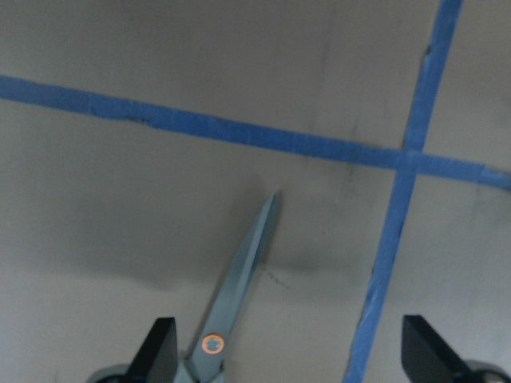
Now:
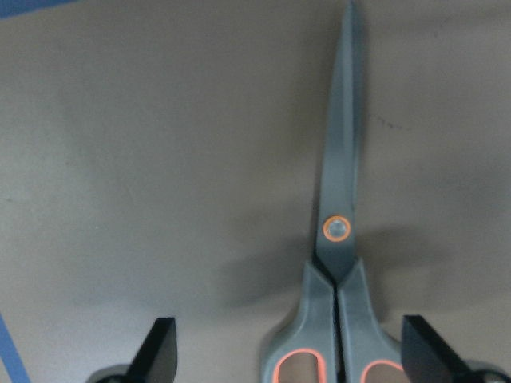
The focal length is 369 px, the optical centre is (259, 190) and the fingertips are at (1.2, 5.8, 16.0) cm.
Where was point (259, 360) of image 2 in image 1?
out of view
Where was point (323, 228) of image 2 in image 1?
[203, 341]
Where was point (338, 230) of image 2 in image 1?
[213, 346]
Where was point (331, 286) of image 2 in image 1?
out of view
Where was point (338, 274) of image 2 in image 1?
[203, 377]
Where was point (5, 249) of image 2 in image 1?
out of view
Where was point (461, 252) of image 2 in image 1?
out of view
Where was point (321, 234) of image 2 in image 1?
[200, 344]
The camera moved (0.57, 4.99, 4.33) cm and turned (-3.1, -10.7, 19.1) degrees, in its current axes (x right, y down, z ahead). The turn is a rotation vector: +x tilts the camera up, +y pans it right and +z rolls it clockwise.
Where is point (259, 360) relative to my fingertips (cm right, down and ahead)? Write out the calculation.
Same point in image 1: out of view, so can't triangulate
Depth ~ 17.2 cm
Right of the camera = (x - centre x) * depth / focal length = (259 - 259) * 17.2 / 369 = 0.0 cm
Down from the camera = (y - centre y) * depth / focal length = (360 - 190) * 17.2 / 369 = 7.9 cm
From the fingertips = (right, down, depth) - fingertips = (0.0, 7.9, 17.2) - (1.2, 5.8, 16.0) = (-1.2, 2.1, 1.2) cm
Between the fingers? no
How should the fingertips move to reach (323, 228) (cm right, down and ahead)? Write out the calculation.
Same point in image 1: (203, 341)
Lens distortion: small
With the camera's turn undone = (203, 341) rotated by (3.1, 10.7, -19.1) degrees = (320, 317)
Shift in y = 317 - 228 = 89 px
Pixels from centre = 317 - 190 = 127 px
Depth = (focal length * move down - pixels from centre * move ahead) / shift = (369 * 4.99 - 127 * 4.33) / 89 = (1841.31 - 549.91) / 89 = 1291.4 / 89 = 14.5 cm
Right of the camera = (x - centre x) * depth / focal length = (323 - 259) * 14.5 / 369 = 2.5 cm
Down from the camera = (y - centre y) * depth / focal length = (228 - 190) * 14.5 / 369 = 1.5 cm
From the fingertips = (right, down, depth) - fingertips = (2.5, 1.5, 14.5) - (1.2, 5.8, 16.0) = (1.3, -4.3, -1.5) cm
Between the fingers? no
